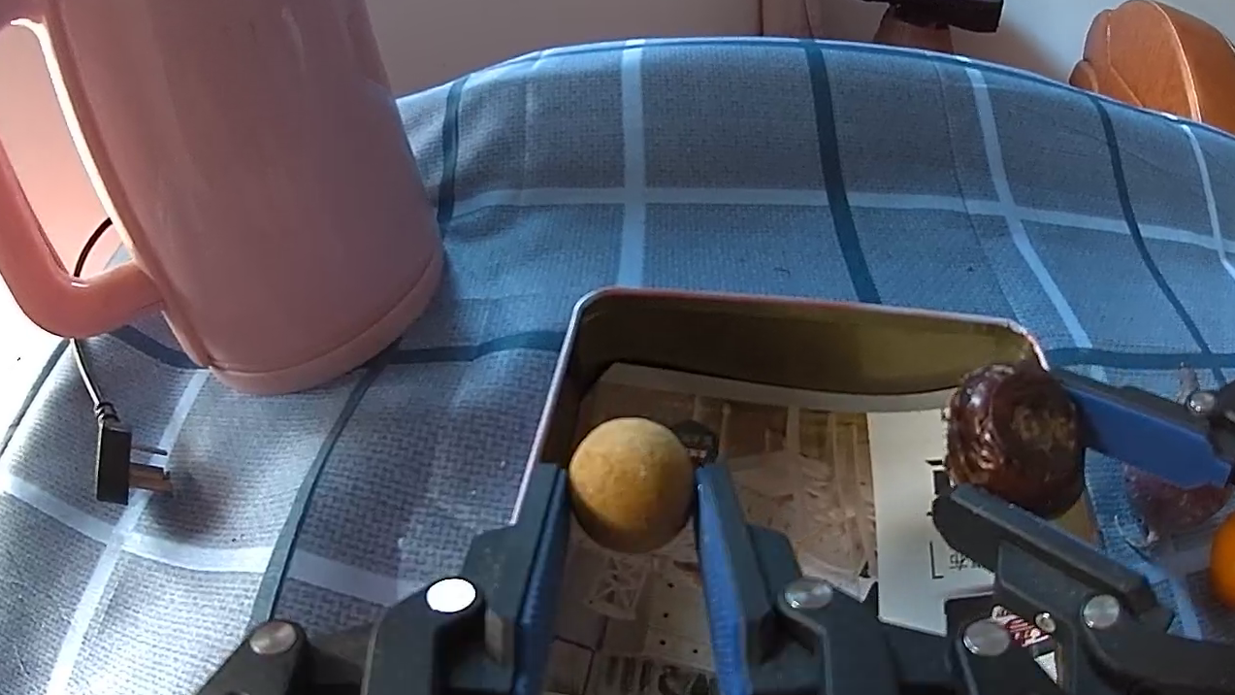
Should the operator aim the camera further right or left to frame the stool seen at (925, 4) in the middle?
right
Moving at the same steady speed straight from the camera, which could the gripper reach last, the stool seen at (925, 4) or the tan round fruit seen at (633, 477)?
the stool
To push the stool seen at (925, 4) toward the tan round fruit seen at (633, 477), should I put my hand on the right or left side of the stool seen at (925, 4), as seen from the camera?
right
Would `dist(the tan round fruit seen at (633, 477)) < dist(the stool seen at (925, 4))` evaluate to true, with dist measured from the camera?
yes
